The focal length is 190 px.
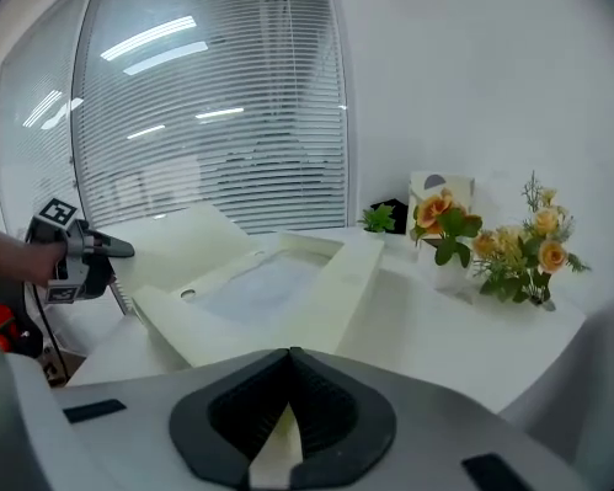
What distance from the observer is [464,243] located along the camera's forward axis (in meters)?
0.22

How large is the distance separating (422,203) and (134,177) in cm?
84.8

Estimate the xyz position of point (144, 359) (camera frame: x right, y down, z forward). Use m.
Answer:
(-0.184, 0.131, 0.145)

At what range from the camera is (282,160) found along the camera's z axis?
1.920 feet

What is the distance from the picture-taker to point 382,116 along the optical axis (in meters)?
0.53

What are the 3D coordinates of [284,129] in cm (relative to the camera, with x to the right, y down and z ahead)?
(-6.7, -38.1, 55.6)

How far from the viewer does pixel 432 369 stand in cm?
14.0

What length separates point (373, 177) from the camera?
59.9 centimetres

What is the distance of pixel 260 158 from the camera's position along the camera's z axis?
571 millimetres

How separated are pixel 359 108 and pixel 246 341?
2.246 feet

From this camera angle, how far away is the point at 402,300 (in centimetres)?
25.1

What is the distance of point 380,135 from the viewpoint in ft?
1.82

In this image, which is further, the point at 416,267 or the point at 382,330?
the point at 416,267

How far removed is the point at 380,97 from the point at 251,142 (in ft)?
1.49

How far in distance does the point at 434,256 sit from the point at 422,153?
1.799 feet

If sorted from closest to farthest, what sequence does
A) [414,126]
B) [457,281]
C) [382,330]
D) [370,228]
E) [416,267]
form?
1. [382,330]
2. [457,281]
3. [416,267]
4. [370,228]
5. [414,126]

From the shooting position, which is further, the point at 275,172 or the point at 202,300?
the point at 275,172
